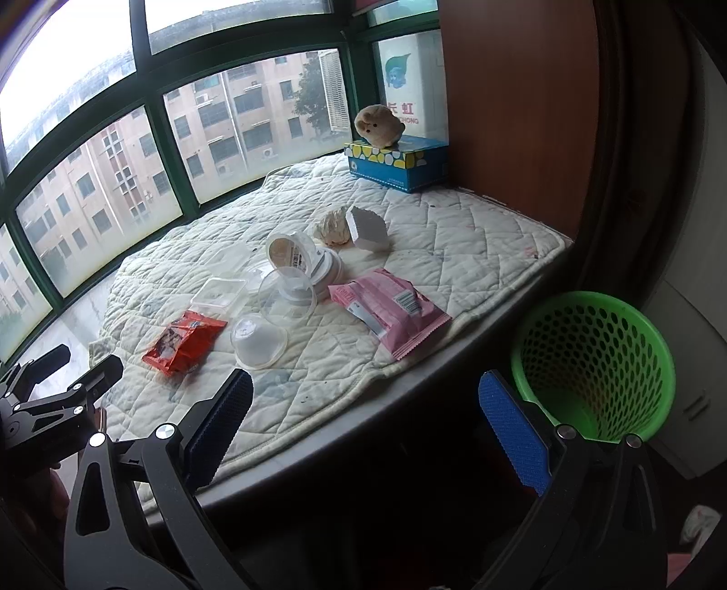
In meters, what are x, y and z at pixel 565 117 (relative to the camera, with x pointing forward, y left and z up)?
(0.266, -0.290, 0.254)

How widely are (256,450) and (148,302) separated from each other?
38.4 cm

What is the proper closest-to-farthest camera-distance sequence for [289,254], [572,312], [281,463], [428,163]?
[281,463] < [289,254] < [572,312] < [428,163]

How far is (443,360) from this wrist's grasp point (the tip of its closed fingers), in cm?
15.8

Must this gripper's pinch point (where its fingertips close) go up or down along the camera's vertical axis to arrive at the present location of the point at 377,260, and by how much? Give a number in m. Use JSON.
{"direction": "up", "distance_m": 0.082}

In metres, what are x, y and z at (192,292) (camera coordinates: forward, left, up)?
(0.409, 0.292, 0.000)

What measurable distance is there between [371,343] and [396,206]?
0.31 meters

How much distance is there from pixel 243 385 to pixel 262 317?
254 mm

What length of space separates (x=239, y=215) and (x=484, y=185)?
55.2cm

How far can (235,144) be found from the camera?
2.223ft

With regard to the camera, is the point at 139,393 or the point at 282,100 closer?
the point at 139,393

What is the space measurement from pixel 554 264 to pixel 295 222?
0.46 m

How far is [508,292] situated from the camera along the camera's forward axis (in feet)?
1.00

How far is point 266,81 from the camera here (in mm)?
615

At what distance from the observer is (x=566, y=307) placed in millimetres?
366

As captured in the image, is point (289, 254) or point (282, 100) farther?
point (282, 100)

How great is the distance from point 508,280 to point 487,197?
0.25 metres

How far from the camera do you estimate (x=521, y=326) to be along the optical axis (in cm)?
34.0

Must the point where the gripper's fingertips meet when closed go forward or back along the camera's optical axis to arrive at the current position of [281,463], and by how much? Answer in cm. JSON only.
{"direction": "forward", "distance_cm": 7.6}

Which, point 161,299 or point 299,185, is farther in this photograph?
point 299,185

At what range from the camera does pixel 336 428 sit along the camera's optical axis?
228 mm

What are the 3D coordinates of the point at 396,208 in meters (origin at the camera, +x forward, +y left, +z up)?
(0.497, -0.057, 0.156)

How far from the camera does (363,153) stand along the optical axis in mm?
573

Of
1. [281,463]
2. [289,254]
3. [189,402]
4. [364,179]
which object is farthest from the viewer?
[364,179]

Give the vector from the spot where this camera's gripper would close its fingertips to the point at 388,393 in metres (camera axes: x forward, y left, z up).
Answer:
(0.117, -0.020, -0.056)

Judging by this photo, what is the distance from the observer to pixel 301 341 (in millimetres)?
301

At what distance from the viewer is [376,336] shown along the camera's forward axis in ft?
0.95
